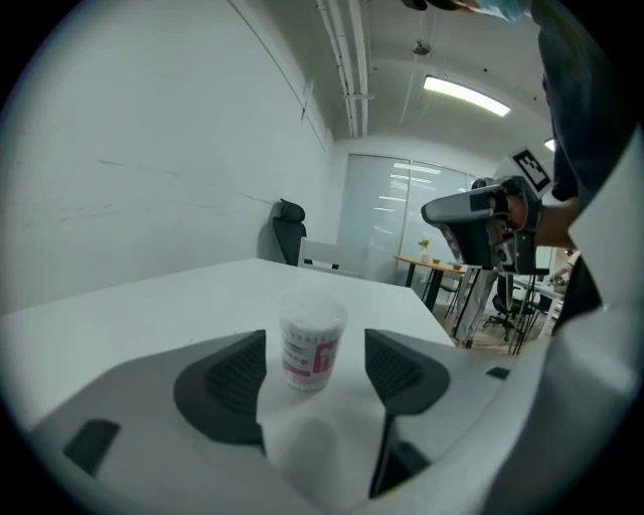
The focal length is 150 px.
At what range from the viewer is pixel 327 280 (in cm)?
44.9

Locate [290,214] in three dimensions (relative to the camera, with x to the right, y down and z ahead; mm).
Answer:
(-243, -340, 1159)

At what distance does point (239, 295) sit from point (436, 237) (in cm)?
288.8

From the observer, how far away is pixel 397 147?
6.915 ft

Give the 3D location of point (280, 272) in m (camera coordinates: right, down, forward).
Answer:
(-0.129, 0.046, 0.470)

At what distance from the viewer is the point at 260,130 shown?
0.750 m

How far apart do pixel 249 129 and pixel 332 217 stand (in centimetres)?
195.7

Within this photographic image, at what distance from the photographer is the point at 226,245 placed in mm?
743

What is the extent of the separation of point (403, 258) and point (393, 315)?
1.693 metres

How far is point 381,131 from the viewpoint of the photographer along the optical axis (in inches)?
83.05

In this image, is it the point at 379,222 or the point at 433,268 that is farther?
the point at 379,222

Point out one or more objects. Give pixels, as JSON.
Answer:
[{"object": "white table", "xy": [151, 312]}, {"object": "small clear cotton swab container", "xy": [312, 340]}]

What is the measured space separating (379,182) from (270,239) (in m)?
2.126

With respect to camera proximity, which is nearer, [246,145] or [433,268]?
[246,145]

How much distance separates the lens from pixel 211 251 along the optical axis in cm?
65.2

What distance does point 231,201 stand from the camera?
715 millimetres

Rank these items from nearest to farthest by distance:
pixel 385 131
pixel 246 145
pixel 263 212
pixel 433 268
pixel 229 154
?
pixel 229 154
pixel 246 145
pixel 263 212
pixel 433 268
pixel 385 131

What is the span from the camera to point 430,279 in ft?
6.994
